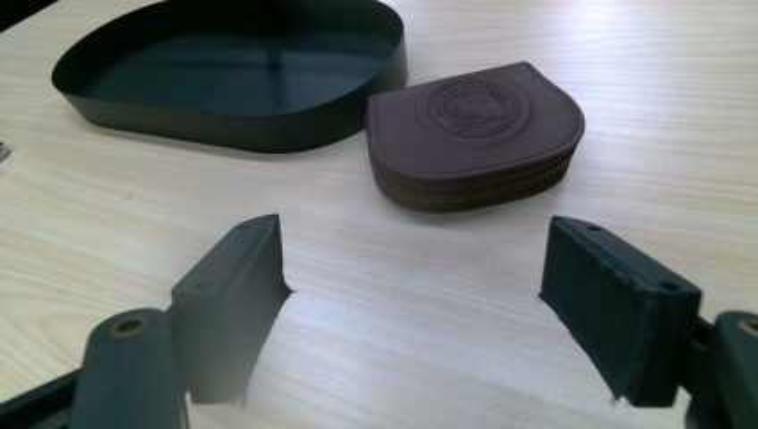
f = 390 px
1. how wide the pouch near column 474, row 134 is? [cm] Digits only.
10.8
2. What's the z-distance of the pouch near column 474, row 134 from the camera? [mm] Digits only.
191
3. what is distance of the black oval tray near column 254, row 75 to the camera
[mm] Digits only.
308
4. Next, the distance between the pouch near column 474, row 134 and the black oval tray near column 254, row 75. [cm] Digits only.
20.0
